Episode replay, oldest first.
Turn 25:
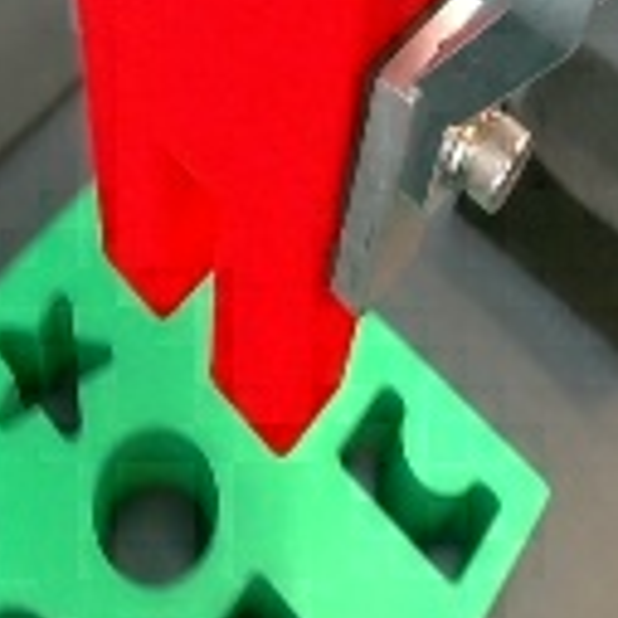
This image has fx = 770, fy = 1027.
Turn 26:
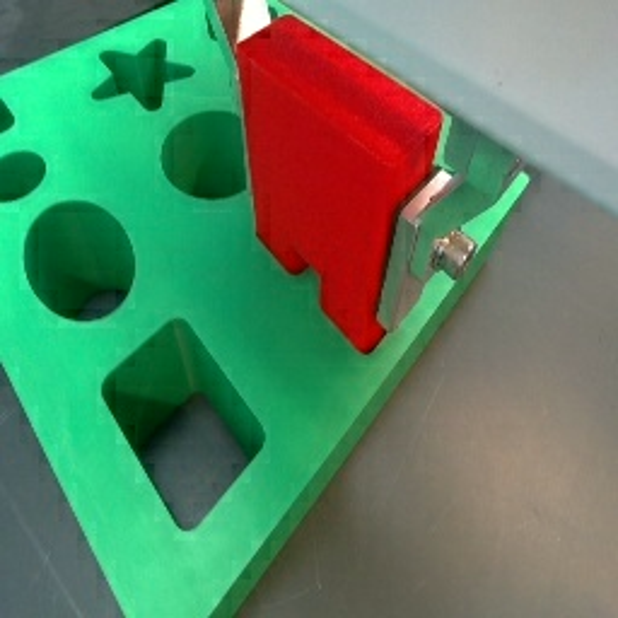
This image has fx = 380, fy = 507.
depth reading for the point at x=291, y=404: 13.4 cm.
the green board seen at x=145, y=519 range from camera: 11.4 cm.
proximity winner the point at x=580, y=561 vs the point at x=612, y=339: The point at x=580, y=561.
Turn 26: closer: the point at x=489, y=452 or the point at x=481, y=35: The point at x=481, y=35.
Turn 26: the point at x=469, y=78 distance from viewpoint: 6.4 cm.
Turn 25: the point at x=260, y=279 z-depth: 15.7 cm.
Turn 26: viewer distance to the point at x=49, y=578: 14.9 cm.
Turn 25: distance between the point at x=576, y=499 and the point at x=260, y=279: 29.2 cm.
